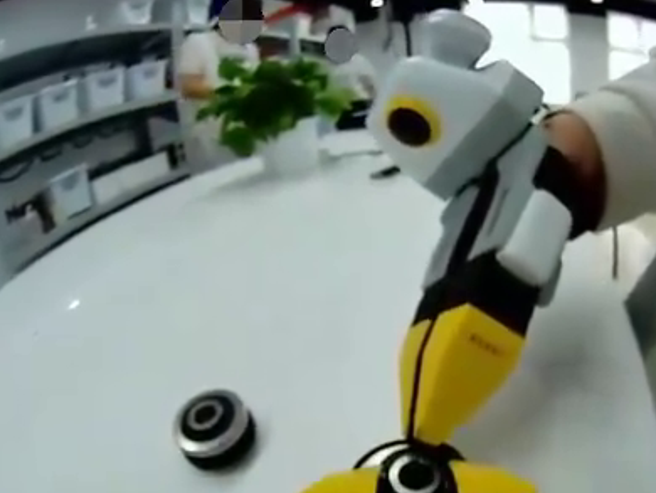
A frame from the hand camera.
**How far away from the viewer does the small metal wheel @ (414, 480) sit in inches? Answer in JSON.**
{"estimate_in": 4.2}

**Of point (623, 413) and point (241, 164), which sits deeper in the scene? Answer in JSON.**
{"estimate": "point (241, 164)"}

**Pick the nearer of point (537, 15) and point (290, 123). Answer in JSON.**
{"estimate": "point (290, 123)"}

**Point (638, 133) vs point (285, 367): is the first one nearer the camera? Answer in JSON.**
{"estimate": true}

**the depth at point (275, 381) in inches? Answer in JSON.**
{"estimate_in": 7.8}

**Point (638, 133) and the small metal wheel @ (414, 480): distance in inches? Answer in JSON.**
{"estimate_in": 7.9}

